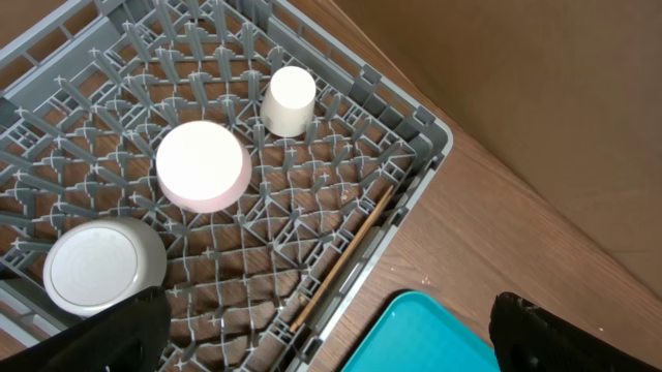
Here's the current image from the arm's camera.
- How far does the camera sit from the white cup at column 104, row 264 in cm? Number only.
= 35.1
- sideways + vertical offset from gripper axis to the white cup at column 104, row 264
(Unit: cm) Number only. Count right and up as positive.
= -23.9, -15.5
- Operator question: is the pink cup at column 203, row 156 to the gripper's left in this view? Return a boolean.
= True
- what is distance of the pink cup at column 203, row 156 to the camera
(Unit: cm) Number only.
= 40.1
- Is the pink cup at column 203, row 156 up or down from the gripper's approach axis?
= down
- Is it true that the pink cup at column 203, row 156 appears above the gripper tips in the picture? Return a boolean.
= True
